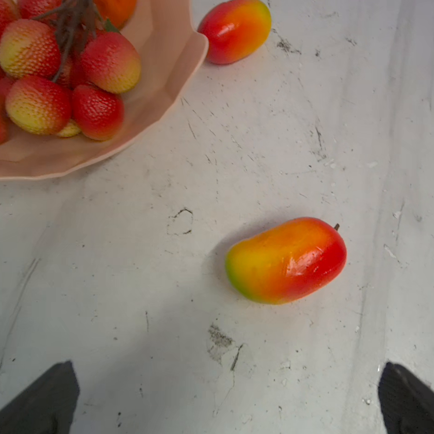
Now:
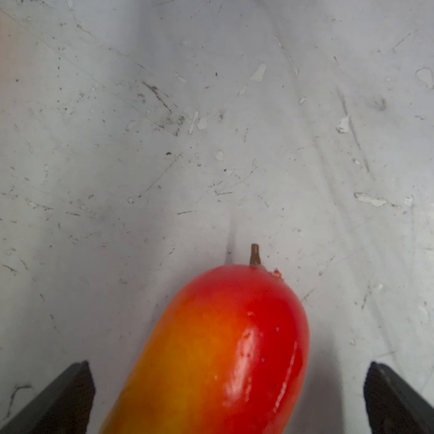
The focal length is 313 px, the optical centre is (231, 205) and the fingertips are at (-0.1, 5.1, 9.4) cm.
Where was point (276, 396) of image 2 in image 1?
[317, 276]
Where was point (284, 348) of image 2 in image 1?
[330, 265]
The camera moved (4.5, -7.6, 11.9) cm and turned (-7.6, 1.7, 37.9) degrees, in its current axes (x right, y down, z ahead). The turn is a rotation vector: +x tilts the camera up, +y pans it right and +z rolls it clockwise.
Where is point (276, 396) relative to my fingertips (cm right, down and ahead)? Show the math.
In image 1: (317, 276)
Lens distortion: small
With the camera's turn undone = (317, 276) rotated by (7.6, -1.7, -37.9) degrees = (319, 173)
Parallax in y = 173 - 396 = -223 px
Pixels from centre = 173 - 205 = -32 px
Depth = (focal length * move down - pixels from centre * move ahead) / parallax = (313 * (-7.6) - (-32) * 11.9) / (-223) = (-2378.8 - (-380.8)) / (-223) = -1998 / (-223) = 9.0 cm
Right of the camera: about 1.3 cm
Down from the camera: about 5.1 cm
From the fingertips = (right, down, depth) - fingertips = (1.3, 5.1, 9.0) - (-0.1, 5.1, 9.4) = (1.4, 0.0, -0.4) cm
If I closed now, would that point be between the fingertips? yes
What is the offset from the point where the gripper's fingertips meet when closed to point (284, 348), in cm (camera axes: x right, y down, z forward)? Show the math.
In image 1: (330, 265)
Lens distortion: small
With the camera's turn undone = (330, 265) rotated by (7.6, -1.7, -37.9) degrees = (323, 156)
Parallax in y = 156 - 348 = -192 px
Pixels from centre = 156 - 205 = -49 px
Depth = (focal length * move down - pixels from centre * move ahead) / parallax = (313 * (-7.6) - (-49) * 11.9) / (-192) = (-2378.8 - (-583.1)) / (-192) = -1795.7 / (-192) = 9.4 cm
Right of the camera: about 1.6 cm
Down from the camera: about 4.0 cm
From the fingertips = (right, down, depth) - fingertips = (1.6, 4.0, 9.4) - (-0.1, 5.1, 9.4) = (1.7, -1.1, 0.0) cm
If I closed now, would that point be between the fingertips? yes
